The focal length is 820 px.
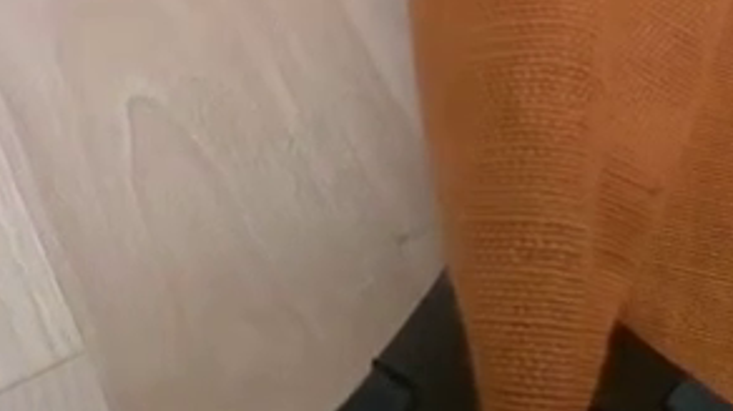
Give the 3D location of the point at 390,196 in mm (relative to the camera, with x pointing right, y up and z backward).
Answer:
(3, 1, -110)

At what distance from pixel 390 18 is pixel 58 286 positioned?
59 mm

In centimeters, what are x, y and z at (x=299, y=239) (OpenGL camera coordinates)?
(-0.9, -0.4, -11.2)

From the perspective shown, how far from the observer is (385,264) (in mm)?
110

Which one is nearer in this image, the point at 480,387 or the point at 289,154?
the point at 480,387

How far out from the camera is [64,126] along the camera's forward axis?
11.7 cm

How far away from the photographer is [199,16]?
0.114 metres

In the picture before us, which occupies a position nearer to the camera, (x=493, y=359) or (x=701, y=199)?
(x=493, y=359)

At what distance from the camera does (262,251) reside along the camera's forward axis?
4.45 inches

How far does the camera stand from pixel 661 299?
105 mm

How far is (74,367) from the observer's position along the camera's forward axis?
11.8cm

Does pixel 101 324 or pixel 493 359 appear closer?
pixel 493 359

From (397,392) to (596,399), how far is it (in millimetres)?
17

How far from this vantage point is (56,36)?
11.7 centimetres

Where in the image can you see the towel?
(538, 379)

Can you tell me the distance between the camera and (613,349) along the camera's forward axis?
80 millimetres

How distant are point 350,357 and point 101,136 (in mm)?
46
